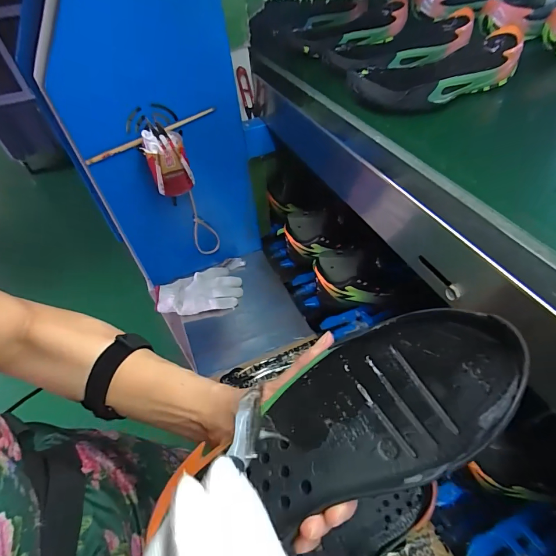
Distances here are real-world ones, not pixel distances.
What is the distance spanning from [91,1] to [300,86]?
0.389 meters

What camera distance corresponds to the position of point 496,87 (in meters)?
0.505

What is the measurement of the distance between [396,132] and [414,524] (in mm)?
513

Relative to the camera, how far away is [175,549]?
0.159 meters

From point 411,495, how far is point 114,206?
0.687m

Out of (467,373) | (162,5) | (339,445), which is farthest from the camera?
(162,5)

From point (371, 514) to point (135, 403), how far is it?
0.370 meters

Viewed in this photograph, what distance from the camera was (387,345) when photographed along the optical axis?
0.249 metres

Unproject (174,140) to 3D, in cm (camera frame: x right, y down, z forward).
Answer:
(-17.3, -23.0, 58.8)

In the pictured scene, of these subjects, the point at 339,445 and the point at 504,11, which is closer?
the point at 339,445

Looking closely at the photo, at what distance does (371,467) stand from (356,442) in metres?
0.018

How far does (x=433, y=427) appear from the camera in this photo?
0.724ft

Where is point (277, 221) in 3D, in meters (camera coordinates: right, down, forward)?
(-0.002, -0.151, 0.942)

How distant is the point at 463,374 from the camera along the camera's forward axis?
21.9cm

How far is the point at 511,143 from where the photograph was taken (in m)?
0.656

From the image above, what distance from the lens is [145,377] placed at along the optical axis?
314mm

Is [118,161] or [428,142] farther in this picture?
[118,161]

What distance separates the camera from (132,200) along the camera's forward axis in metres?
0.673

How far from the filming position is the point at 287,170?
0.849 metres

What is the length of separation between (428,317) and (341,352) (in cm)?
6.6

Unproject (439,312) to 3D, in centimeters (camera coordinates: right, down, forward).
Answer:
(10.3, 2.2, 22.4)

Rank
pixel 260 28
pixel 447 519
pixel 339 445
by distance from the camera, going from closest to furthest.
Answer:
1. pixel 339 445
2. pixel 447 519
3. pixel 260 28

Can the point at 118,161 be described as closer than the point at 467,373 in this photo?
No
